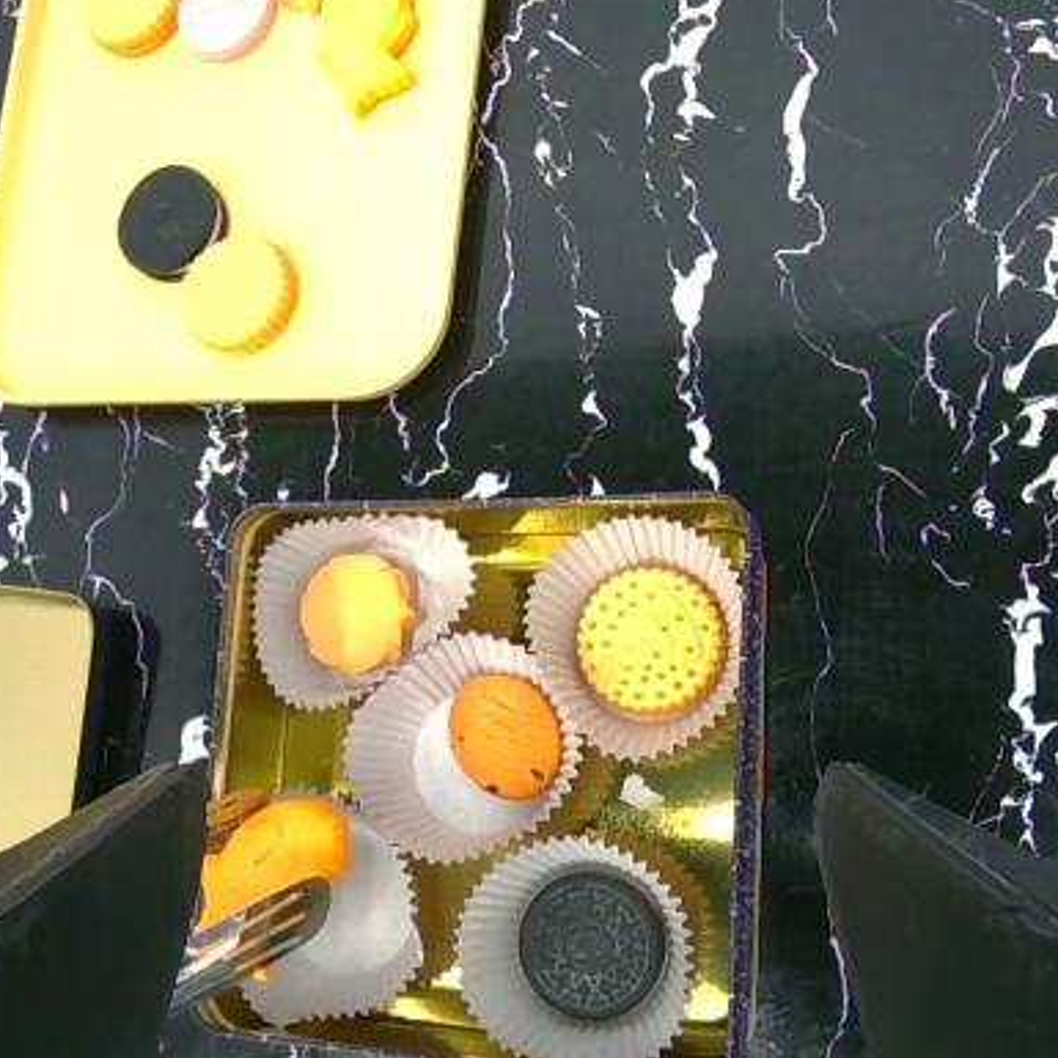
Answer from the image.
I need to know which of the small crumb at column 633, row 792 and the pale orange tray is farther from the camera.
Options: the pale orange tray | the small crumb

the pale orange tray

I need the width of the black cookie at column 592, row 927.
Options: 1.8 in | 3.9 in

1.8 in

the depth at the black cookie at column 592, row 927?
Options: 22.9 in | 13.2 in

13.2 in

How far off is the small crumb at column 633, row 792 from the pale orange tray at column 358, row 199?
Options: 10.0 in | 17.4 in

10.0 in

